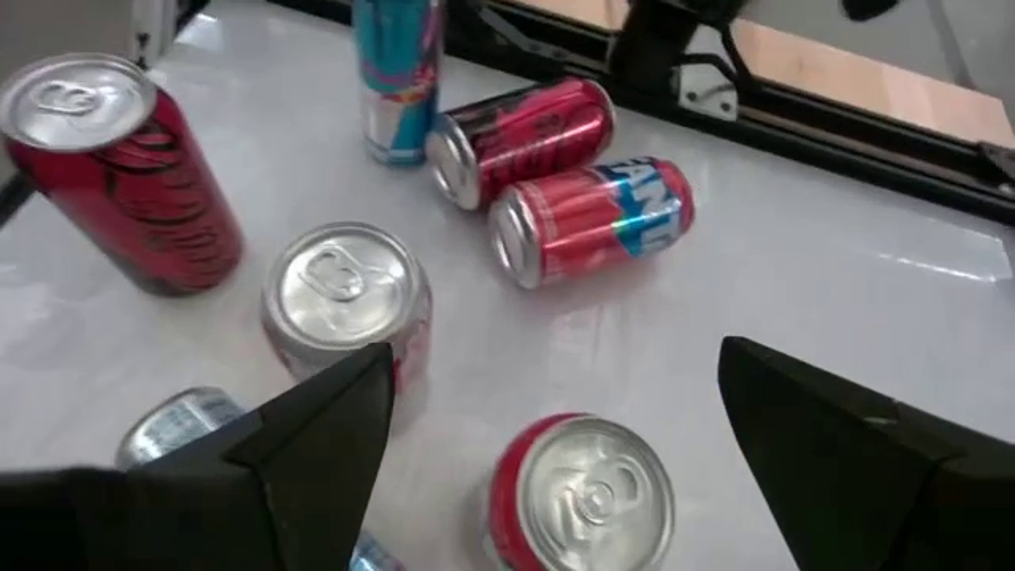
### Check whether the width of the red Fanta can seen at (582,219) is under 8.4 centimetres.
Yes.

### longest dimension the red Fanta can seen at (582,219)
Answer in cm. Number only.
12.6

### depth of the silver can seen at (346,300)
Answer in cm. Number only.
18.4

